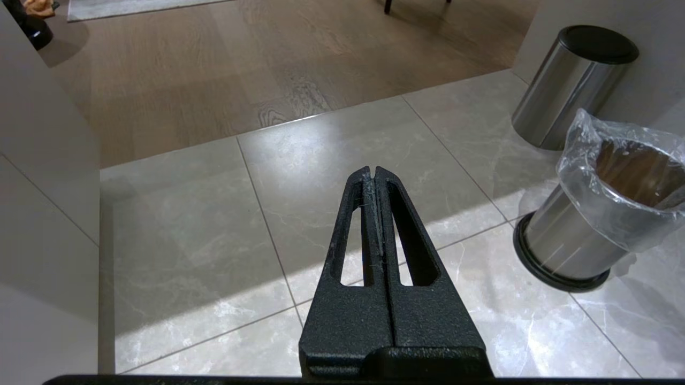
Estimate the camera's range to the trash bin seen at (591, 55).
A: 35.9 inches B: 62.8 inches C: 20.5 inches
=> A
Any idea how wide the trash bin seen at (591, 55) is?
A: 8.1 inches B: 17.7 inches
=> A
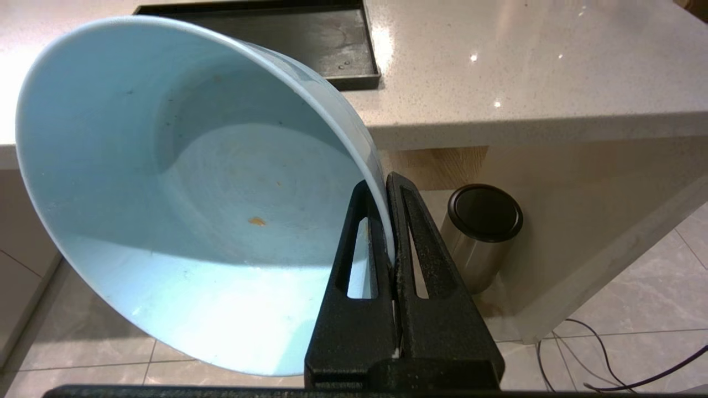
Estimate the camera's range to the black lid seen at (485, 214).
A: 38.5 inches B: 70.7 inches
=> A
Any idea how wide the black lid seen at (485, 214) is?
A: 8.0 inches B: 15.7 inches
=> A
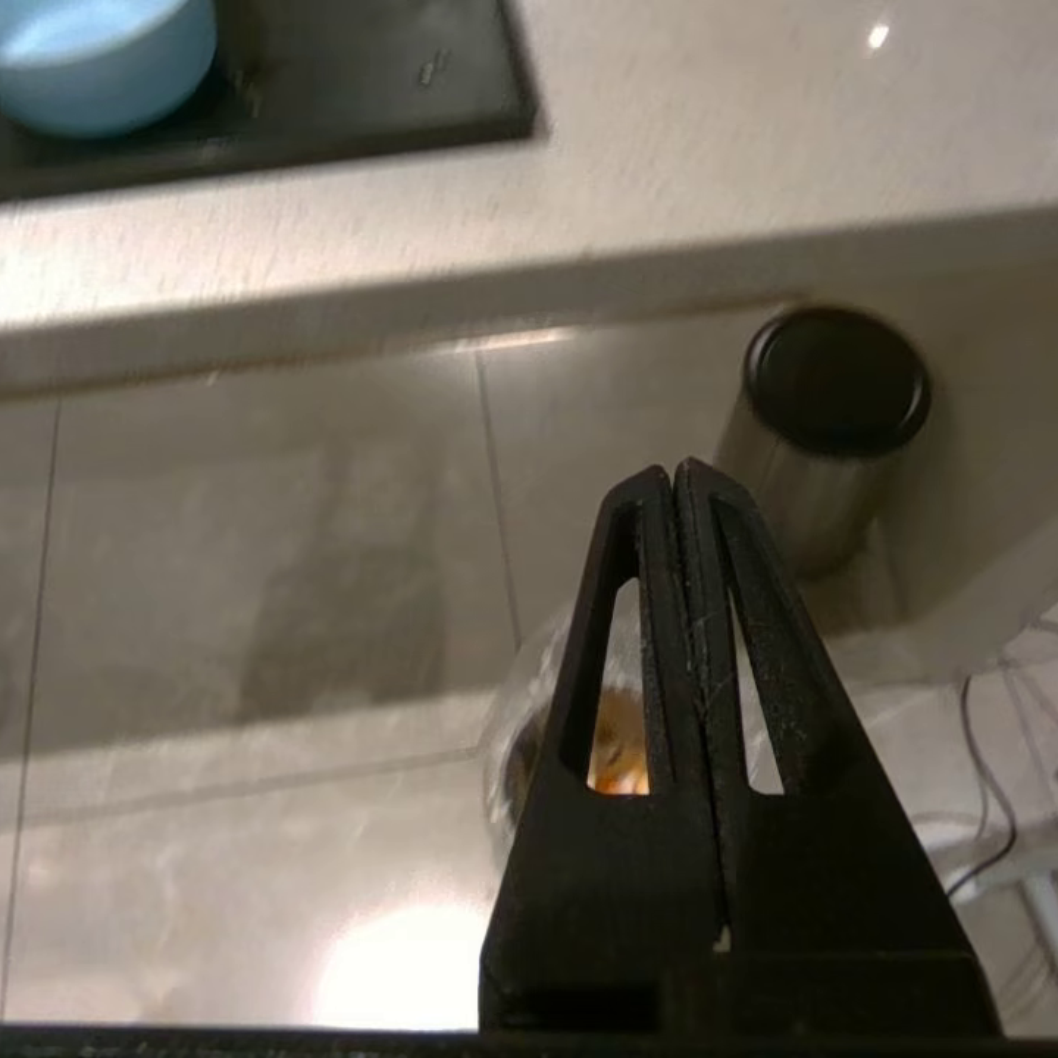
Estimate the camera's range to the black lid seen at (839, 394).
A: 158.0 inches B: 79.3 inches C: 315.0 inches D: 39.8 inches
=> D
